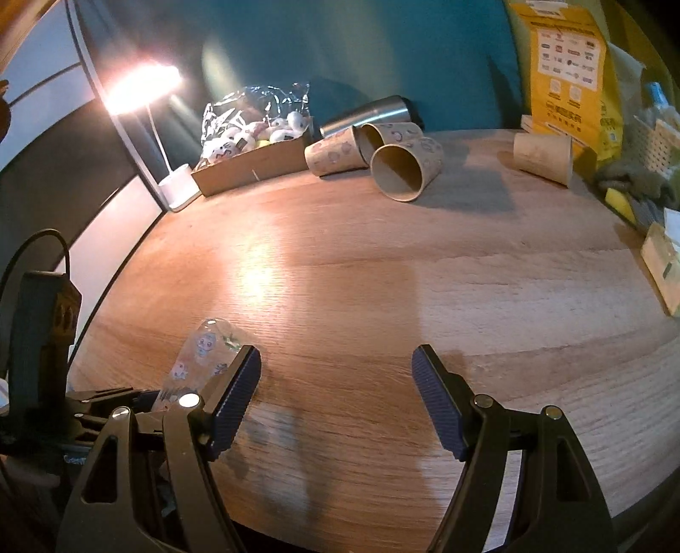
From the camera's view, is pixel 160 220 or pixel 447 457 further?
pixel 160 220

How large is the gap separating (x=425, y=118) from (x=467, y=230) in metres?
0.326

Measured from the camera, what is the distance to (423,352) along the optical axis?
0.349 feet

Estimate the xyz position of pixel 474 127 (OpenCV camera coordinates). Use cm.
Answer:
(27.8, -30.6, 41.2)

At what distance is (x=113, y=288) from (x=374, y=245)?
1.725 feet

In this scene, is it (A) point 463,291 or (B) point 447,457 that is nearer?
(B) point 447,457

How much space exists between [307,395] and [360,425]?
0.153ft

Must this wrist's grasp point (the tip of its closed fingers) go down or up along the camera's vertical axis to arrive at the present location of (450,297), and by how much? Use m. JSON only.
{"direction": "up", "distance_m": 0.021}

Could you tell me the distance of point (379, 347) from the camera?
0.191m

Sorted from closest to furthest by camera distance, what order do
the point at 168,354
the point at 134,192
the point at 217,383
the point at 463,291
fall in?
the point at 217,383 → the point at 463,291 → the point at 168,354 → the point at 134,192

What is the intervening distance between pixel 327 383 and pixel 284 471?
0.246ft

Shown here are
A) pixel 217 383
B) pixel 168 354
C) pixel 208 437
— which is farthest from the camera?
pixel 168 354

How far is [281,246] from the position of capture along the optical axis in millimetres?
309

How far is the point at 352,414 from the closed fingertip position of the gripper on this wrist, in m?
0.066

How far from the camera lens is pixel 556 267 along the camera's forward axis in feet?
0.589

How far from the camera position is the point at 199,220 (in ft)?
1.454

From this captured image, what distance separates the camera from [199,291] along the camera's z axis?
0.978 ft

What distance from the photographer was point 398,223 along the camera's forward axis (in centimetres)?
27.9

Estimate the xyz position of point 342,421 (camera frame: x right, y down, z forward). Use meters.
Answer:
(0.004, 0.098, 0.161)

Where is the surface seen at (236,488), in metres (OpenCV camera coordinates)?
(-0.075, 0.156, 0.137)

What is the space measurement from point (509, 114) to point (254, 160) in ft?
1.725

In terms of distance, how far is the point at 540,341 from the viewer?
14.8 centimetres

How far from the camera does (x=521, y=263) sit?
197 mm

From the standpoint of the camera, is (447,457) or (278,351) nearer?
(447,457)

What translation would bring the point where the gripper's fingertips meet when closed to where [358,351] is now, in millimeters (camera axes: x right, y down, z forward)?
(16, 19, 65)

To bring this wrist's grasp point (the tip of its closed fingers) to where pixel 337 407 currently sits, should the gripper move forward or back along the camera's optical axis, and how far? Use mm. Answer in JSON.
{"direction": "forward", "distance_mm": 40}

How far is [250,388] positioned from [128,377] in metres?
0.272
